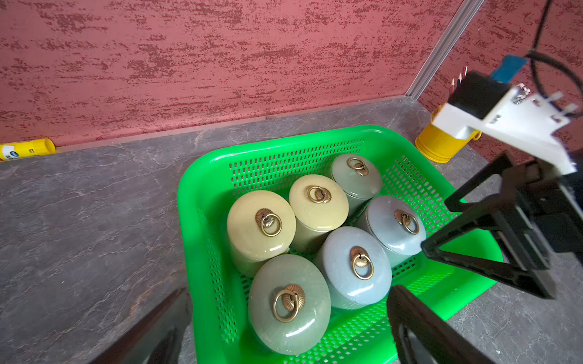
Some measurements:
How far is it from the spot at pixel (x=118, y=244) over to the spot at pixel (x=87, y=343) in centimetres? 10 centimetres
Find a blue-grey tea canister and give the pixel. (x=393, y=223)
What's the spatial distance between the grey-green tea canister located at (x=289, y=303) and the spot at pixel (x=172, y=159) in centimetres? 32 centimetres
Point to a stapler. Not in frame
Which is nearer to the camera, would you say: the spot at pixel (x=86, y=109) or the spot at pixel (x=423, y=124)? The spot at pixel (x=86, y=109)
